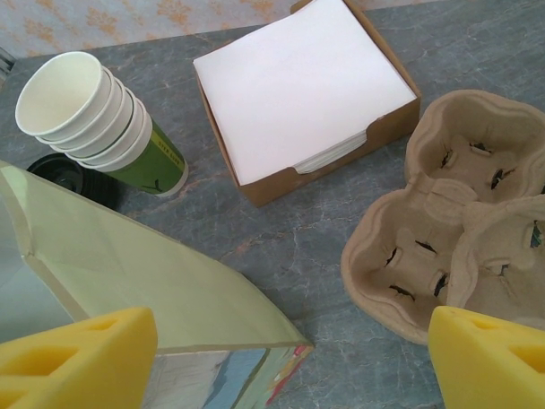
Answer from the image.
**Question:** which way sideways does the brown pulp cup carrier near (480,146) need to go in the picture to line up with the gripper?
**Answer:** left

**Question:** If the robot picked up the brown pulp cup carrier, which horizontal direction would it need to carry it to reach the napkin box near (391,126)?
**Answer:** left

